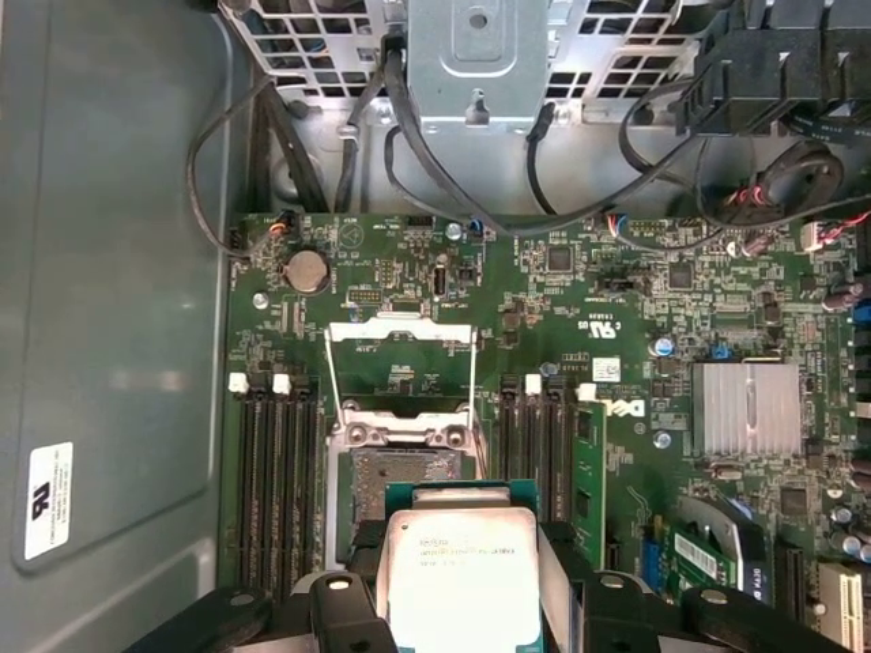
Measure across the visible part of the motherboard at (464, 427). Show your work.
Actual size ≈ 30.0 cm
Edge pixels: (224, 420), (857, 439)
Apparent size = √((857 − 224)² + (439 − 420)²) = 633 px
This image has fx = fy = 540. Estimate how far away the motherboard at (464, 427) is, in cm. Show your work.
Distance = focal length × actual size ÷ apparent size = 540 × 30.0 ÷ 633 = 25.6 cm
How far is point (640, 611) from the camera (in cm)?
9.7
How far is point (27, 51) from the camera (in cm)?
14.1
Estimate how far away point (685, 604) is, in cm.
10.6
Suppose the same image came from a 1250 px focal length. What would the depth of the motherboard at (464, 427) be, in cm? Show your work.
Distance = focal length × actual size ÷ apparent size = 1250 × 30.0 ÷ 633 = 59.2 cm
